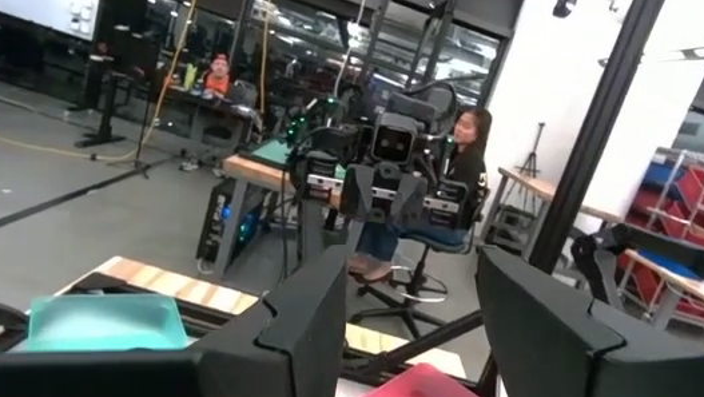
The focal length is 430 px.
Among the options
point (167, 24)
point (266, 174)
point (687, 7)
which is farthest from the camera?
point (167, 24)

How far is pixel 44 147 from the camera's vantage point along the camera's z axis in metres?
3.495

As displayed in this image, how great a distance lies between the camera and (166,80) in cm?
357.4

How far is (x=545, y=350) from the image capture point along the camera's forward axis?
71 millimetres

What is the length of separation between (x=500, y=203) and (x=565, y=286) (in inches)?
189.64

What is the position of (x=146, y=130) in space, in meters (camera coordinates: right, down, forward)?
(-1.971, -0.658, 4.233)

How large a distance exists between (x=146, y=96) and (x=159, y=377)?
405.5cm

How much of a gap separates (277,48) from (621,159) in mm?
3665

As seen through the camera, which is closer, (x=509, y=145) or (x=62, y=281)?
(x=62, y=281)

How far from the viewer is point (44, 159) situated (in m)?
3.266

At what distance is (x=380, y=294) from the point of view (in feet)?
8.681

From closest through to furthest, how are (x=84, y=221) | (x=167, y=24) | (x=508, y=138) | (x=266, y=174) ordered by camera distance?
(x=266, y=174)
(x=84, y=221)
(x=167, y=24)
(x=508, y=138)

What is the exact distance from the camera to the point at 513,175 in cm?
395.5

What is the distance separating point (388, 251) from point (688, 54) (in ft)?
9.329

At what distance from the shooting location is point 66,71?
444.4cm

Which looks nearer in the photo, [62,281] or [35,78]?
[62,281]

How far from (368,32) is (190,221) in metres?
2.753

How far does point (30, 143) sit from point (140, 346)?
362.6 cm

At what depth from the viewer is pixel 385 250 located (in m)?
2.525

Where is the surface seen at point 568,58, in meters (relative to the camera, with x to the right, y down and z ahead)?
(2.316, -1.500, 4.460)

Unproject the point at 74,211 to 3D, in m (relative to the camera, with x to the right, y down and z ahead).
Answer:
(-1.671, 0.079, 2.676)

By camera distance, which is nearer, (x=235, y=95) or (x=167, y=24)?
(x=235, y=95)

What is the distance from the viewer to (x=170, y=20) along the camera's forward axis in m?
4.359
